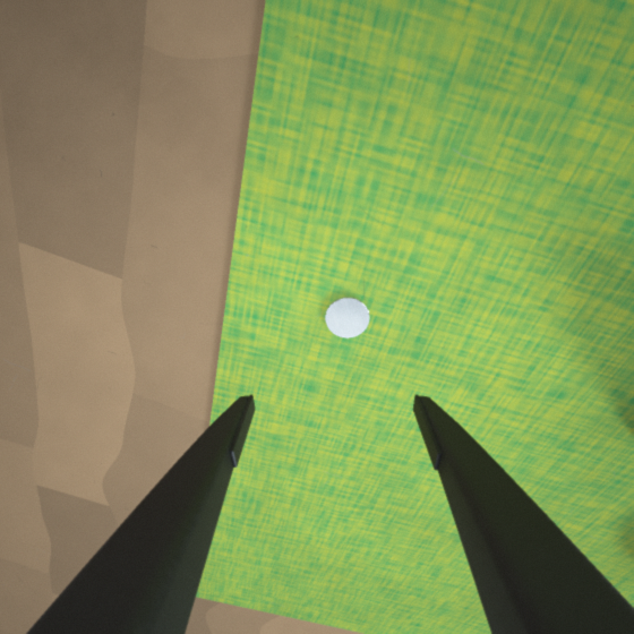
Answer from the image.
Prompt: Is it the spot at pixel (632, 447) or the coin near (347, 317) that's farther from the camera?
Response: spot at pixel (632, 447)

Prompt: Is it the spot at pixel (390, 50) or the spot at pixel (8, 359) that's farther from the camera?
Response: spot at pixel (8, 359)

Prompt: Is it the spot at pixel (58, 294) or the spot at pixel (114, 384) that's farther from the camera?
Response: spot at pixel (114, 384)

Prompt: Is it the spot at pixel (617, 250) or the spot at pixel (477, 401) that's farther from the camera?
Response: spot at pixel (477, 401)

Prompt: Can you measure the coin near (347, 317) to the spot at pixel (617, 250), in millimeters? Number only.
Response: 117

